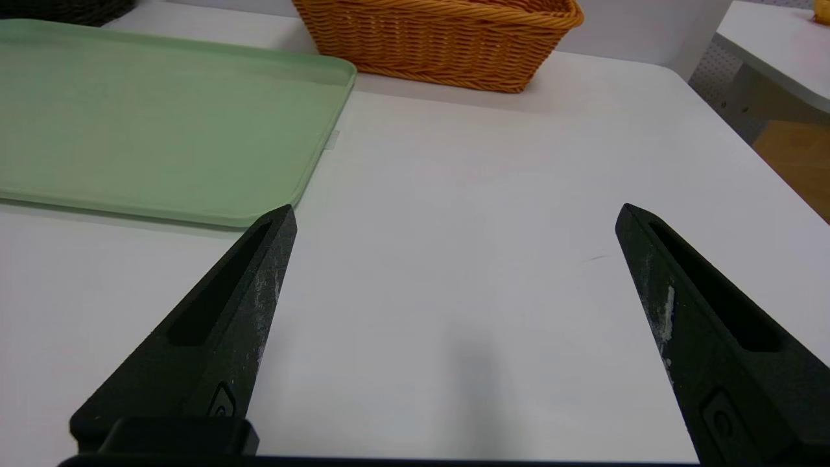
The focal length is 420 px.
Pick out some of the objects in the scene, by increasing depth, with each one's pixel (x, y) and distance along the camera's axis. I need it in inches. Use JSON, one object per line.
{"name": "green plastic tray", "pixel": [227, 135], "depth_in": 13.0}
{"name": "brown wicker basket", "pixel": [486, 45], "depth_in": 15.7}

